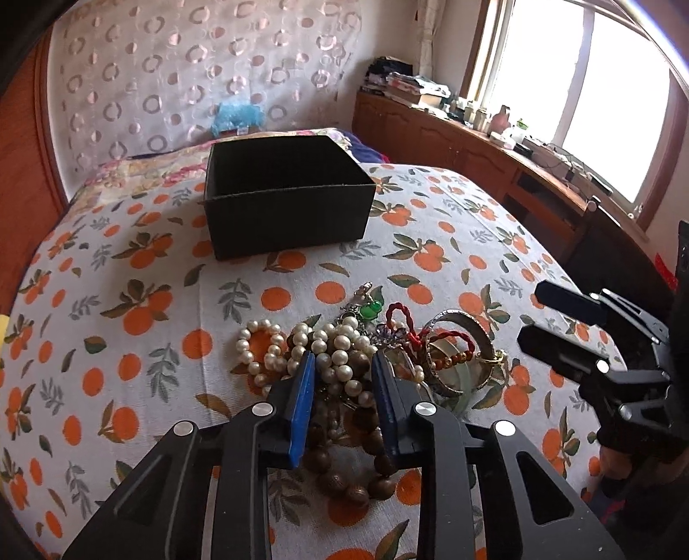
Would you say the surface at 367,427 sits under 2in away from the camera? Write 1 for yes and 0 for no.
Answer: 0
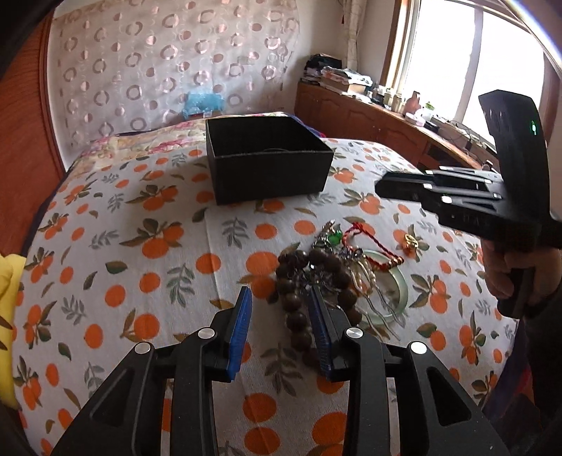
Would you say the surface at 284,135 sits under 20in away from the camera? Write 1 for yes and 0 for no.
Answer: 1
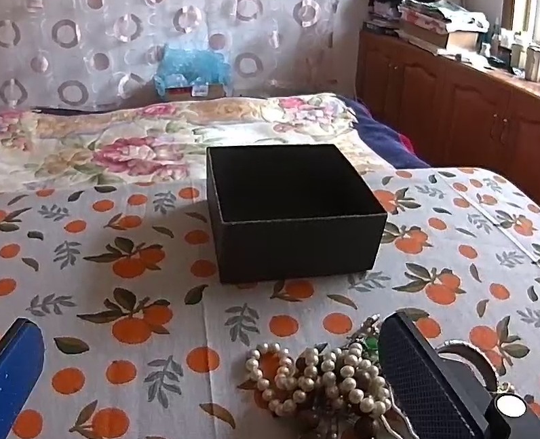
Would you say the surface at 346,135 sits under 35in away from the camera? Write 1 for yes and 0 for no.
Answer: 0
